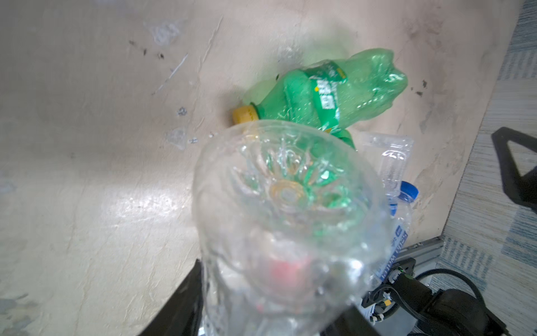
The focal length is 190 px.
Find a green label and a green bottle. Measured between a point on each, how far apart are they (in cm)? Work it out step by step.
Green label: pixel (327, 75), depth ≈ 14.7 cm
Green bottle: pixel (329, 95), depth ≈ 14.6 cm
Difference across the image ≈ 1.5 cm
Depth difference = 14.7 - 14.6 = 0.1 cm
Straight-line distance = √(difference across the image² + depth difference²) = √(1.5² + 0.1²) = 1.5 cm
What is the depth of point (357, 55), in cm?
16.8
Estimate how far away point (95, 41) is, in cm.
11.7
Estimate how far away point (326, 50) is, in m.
0.202
